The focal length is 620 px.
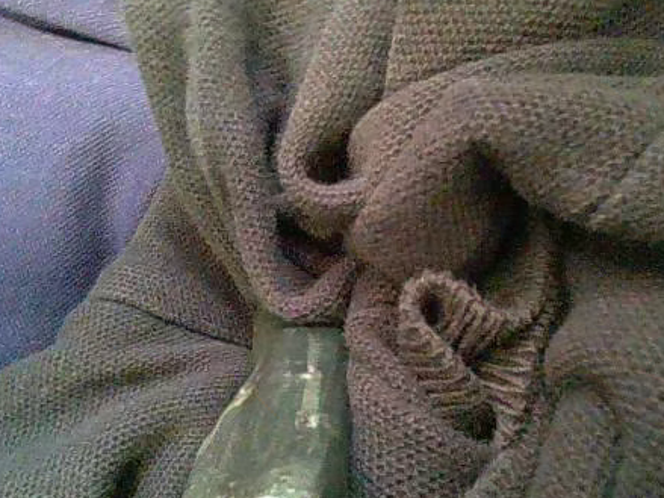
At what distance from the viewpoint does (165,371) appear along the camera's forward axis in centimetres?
9.0

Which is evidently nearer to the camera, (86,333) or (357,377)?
(357,377)

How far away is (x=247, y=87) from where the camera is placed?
7.4 cm

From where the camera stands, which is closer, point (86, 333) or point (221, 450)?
point (221, 450)

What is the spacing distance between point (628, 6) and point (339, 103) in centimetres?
3.1

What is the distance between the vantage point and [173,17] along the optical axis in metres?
0.078

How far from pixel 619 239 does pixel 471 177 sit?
0.052ft

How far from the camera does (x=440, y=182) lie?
0.059m

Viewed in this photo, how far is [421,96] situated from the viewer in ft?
0.198

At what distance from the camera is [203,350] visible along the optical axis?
9.4 cm

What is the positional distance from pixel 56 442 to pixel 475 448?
0.053m

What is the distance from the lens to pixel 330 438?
0.061m

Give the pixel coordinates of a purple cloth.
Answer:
[2,147]

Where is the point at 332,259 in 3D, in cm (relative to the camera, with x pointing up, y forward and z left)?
(-0.1, 7.4, 0.0)

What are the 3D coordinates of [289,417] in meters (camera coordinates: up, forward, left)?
(-0.017, 0.061, 0.004)

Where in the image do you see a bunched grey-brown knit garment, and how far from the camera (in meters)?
(531, 194), 0.056 meters

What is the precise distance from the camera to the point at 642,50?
5.9cm

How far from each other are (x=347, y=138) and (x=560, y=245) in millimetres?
26
